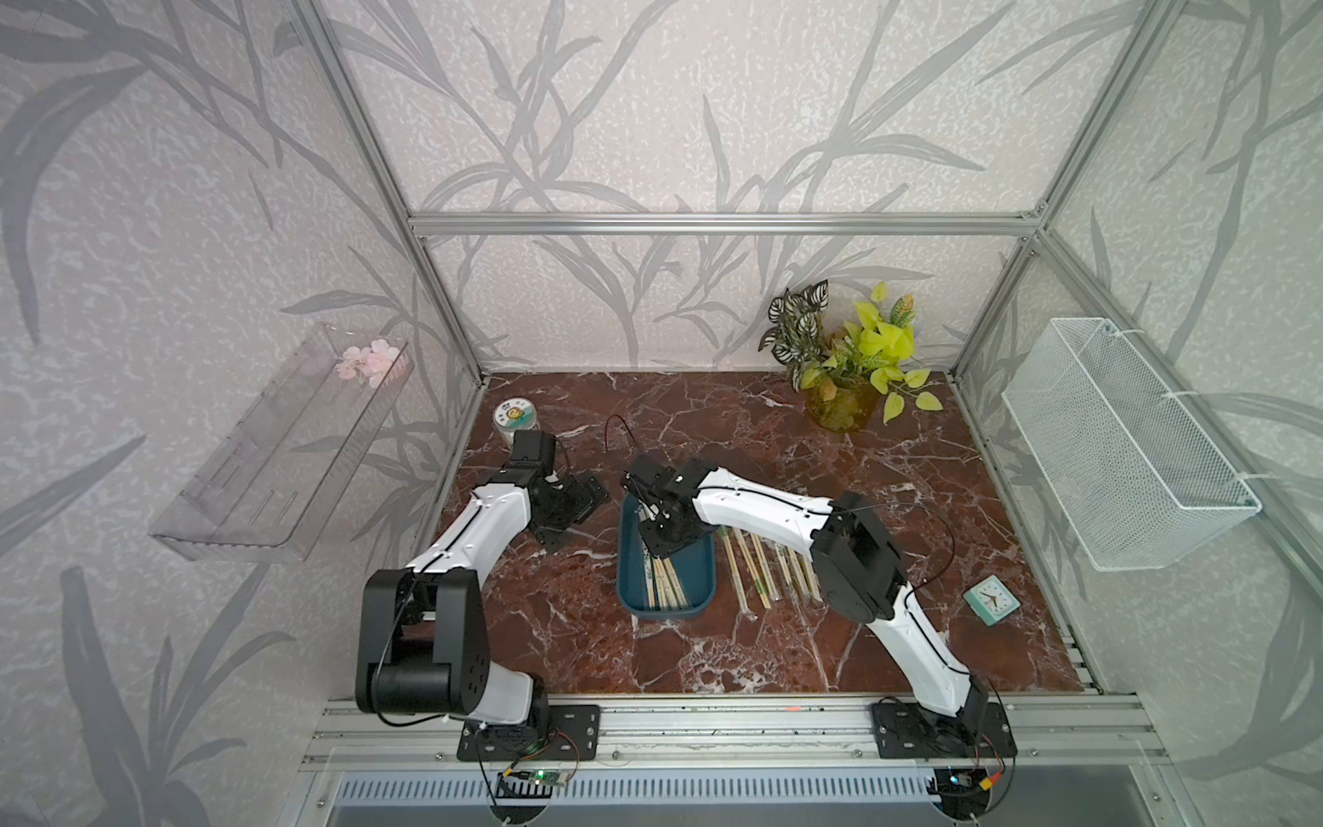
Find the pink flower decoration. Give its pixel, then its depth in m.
(379, 361), 0.772 m
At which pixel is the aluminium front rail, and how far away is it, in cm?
(1053, 732), 76.4 cm
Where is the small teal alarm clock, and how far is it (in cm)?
(989, 597), 86.0 cm
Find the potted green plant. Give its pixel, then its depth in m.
(839, 372), 0.981 m
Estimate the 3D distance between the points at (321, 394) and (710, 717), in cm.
76.7
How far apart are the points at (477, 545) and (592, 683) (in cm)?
40.7
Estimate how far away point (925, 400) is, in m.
0.909
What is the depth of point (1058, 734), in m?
0.758
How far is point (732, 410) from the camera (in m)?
1.159
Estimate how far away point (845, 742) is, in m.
0.744
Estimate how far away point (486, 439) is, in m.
1.103
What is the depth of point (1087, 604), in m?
0.877
